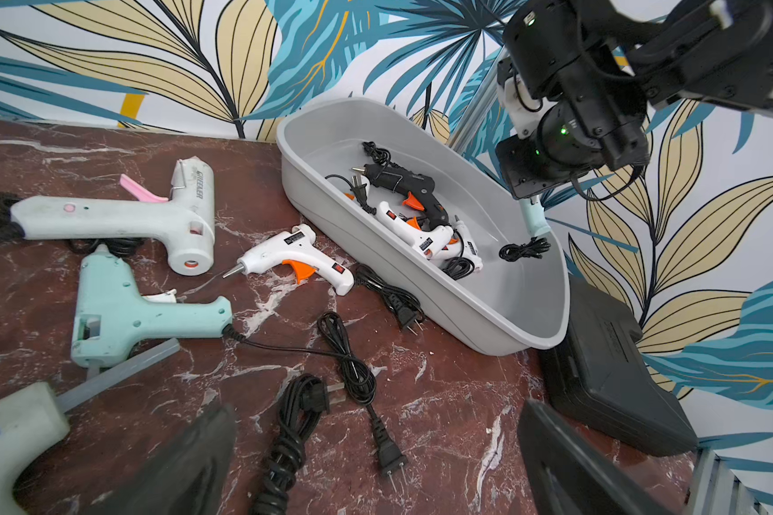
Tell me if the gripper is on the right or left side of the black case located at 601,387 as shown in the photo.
Left.
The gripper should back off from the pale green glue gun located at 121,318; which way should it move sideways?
Right.
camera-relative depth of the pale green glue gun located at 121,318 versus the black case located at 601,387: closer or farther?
Closer.
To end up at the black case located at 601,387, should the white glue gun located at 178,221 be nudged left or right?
Right.
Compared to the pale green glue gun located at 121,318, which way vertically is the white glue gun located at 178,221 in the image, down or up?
Up.
